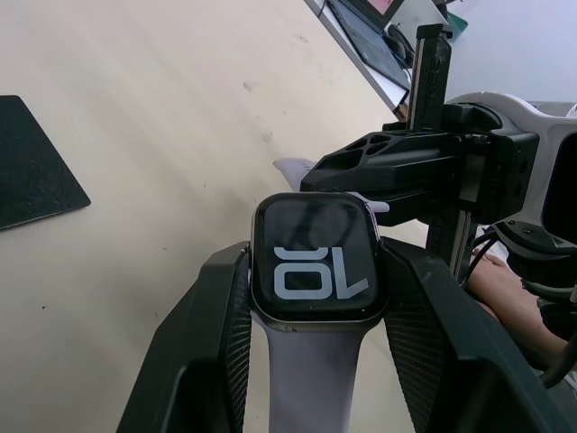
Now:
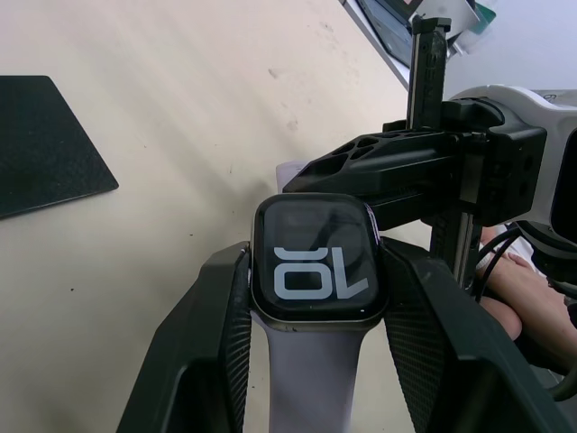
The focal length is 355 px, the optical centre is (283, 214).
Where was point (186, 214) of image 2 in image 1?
[160, 228]
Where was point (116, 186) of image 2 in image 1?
[88, 203]
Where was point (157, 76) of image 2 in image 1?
[130, 92]
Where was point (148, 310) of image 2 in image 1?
[122, 326]
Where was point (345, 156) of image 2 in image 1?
moved
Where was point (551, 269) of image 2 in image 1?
[524, 270]
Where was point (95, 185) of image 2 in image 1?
[66, 202]
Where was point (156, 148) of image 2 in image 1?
[129, 164]
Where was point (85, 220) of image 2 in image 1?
[57, 238]
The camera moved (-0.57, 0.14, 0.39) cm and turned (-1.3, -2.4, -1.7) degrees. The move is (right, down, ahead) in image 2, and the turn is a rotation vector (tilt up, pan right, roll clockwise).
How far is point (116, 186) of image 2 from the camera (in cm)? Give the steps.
Match in image 1: (88, 203)
Lens distortion: small
Corrected for the turn = (88, 203) rotated by (1.3, 2.4, 1.7) degrees = (107, 190)
Parallax in x = 107 - 116 = -9 px, too small to triangulate
Depth ≈ 15.4 cm
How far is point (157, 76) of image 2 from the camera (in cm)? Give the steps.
Match in image 1: (130, 92)
Lens distortion: small
Corrected for the turn = (130, 92) rotated by (1.3, 2.4, 1.7) degrees = (150, 81)
Parallax in x = 150 - 157 = -7 px, too small to triangulate
Depth ≈ 20.5 cm
